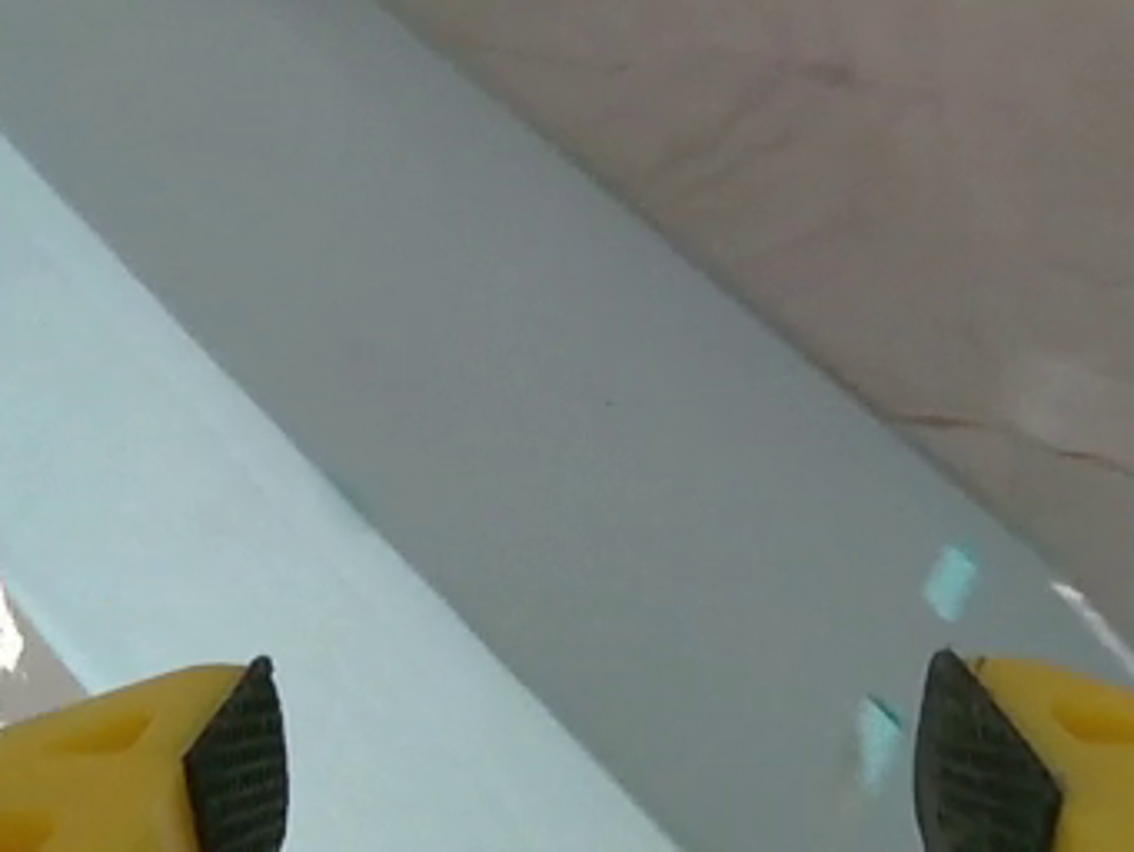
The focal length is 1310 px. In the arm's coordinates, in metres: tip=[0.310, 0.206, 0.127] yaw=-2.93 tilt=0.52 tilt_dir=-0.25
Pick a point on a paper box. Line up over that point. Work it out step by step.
Paper box: pixel (364, 437)
Spot straight below the gripper: (946, 309)
Offset right in the picture ≈ -0.036 m
Offset up in the picture ≈ 0.008 m (measured in the arm's xy plane; from this camera angle, the point appears below the landing spot)
Picture right, in the arm's axes = (cos(yaw), sin(yaw)) = (cos(-2.93), sin(-2.93)) = (-0.978, -0.210)
Picture up, in the arm's axes = (-sin(yaw), cos(yaw)) = (0.210, -0.978)
Move = offset right × picture right + offset up × picture up = -0.036 × (-0.978, -0.210) + 0.008 × (0.210, -0.978) = (0.037, 0.000) m
Goal = tip + move = (0.310, 0.206) + (0.037, 0.000) = (0.347, 0.206) m
Distance to move = √(0.037² + 0.000²) = 0.037 m
Lined up already (within 0.02 m)? 0.037 ≥ 0.02, so no
